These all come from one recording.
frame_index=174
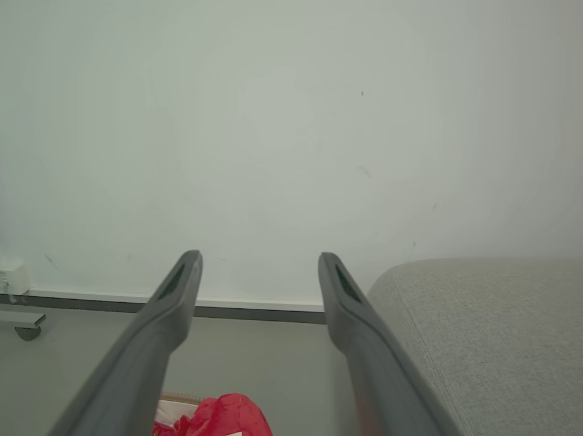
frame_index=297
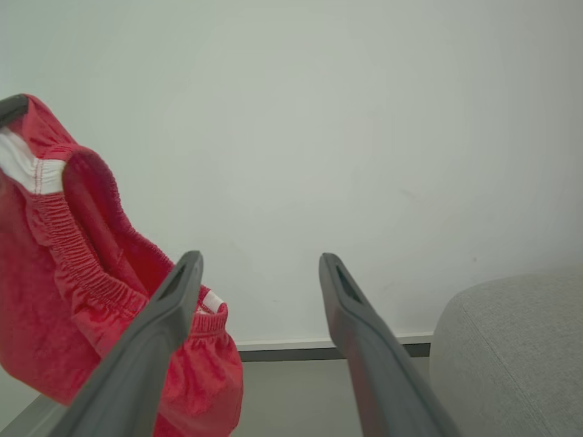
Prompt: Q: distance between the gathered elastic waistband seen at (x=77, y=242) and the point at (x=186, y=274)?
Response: 111 mm

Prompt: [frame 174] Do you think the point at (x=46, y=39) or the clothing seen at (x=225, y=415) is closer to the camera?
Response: the clothing seen at (x=225, y=415)

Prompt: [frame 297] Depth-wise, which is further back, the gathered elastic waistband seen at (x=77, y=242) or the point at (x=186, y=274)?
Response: the gathered elastic waistband seen at (x=77, y=242)

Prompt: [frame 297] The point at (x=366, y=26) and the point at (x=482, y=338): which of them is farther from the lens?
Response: the point at (x=366, y=26)

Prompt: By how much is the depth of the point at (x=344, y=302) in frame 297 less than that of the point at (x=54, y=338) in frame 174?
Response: 663 mm

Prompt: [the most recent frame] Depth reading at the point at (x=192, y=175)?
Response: 718 mm

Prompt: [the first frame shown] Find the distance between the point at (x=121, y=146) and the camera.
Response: 687 mm

